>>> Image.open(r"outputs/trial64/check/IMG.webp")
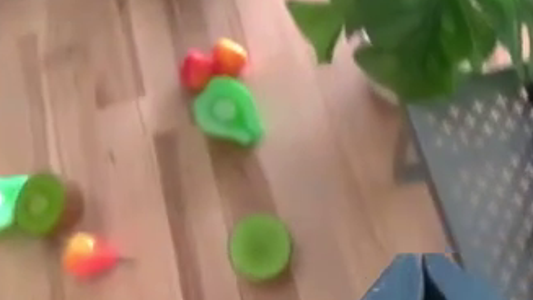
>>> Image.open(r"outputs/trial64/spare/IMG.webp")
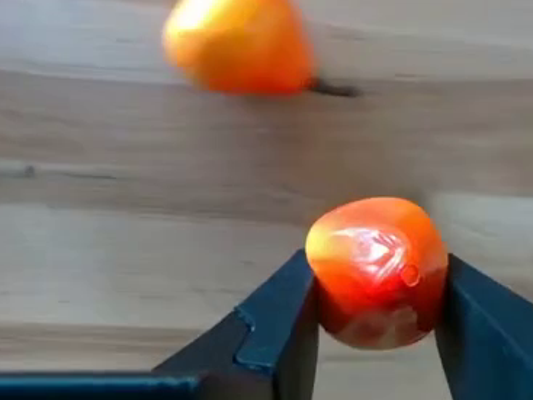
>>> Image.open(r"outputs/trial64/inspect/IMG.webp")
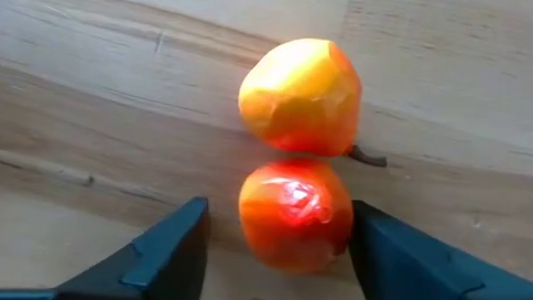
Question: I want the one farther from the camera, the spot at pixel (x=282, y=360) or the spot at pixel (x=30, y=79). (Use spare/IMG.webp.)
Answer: spot at pixel (x=30, y=79)

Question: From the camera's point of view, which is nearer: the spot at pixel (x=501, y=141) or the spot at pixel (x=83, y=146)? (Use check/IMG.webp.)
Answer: spot at pixel (x=501, y=141)

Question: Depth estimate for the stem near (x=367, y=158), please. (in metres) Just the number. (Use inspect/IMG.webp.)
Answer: 0.109

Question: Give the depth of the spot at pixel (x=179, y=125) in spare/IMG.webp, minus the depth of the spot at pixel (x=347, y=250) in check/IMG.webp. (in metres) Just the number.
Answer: -0.299

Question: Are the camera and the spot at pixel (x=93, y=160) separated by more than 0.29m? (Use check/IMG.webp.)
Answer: yes

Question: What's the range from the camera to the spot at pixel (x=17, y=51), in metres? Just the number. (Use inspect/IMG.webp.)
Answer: 0.094

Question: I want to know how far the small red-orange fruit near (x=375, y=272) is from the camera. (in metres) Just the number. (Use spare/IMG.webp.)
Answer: 0.077

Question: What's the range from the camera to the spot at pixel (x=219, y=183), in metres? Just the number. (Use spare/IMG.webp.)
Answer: 0.127

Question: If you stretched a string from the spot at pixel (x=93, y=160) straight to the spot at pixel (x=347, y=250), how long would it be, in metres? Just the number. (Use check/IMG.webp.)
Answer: 0.233

